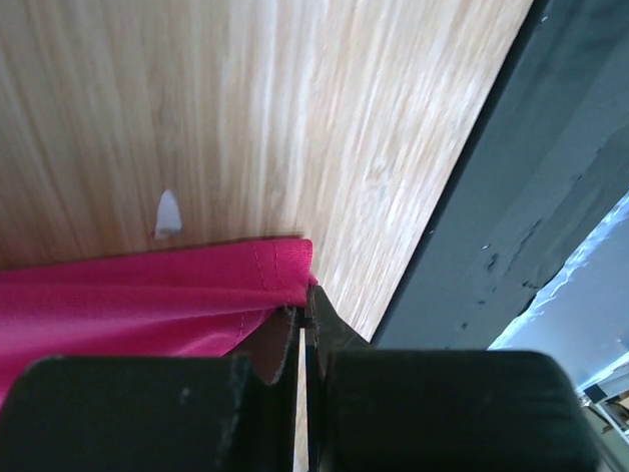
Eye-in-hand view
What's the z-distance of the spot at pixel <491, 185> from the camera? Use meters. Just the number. 0.146
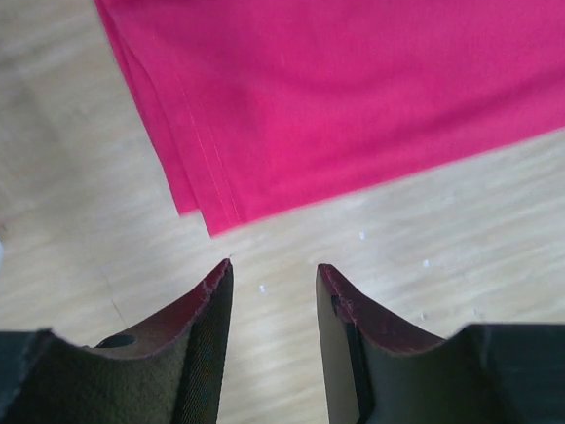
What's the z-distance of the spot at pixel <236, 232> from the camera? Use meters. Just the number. 0.253
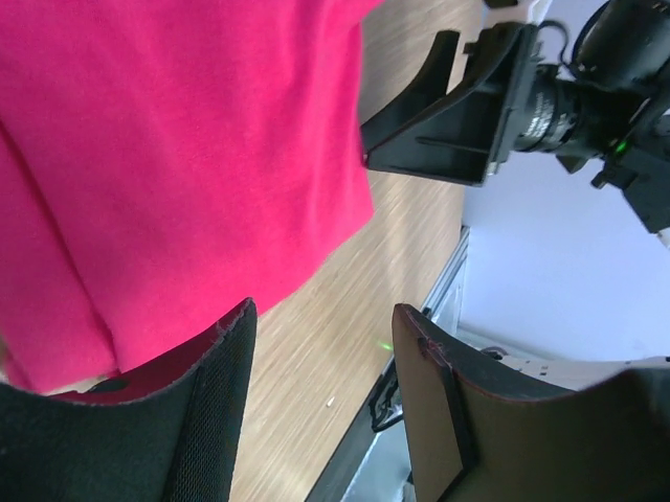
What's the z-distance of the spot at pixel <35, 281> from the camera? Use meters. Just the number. 0.141
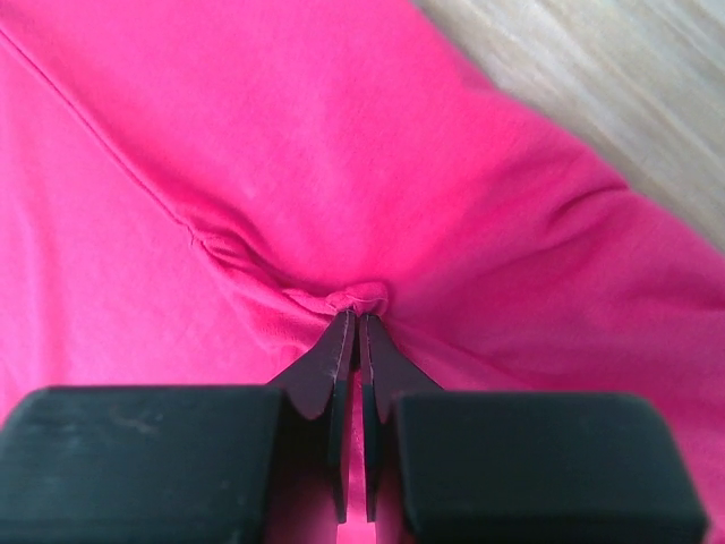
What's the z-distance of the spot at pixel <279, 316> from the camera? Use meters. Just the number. 0.165
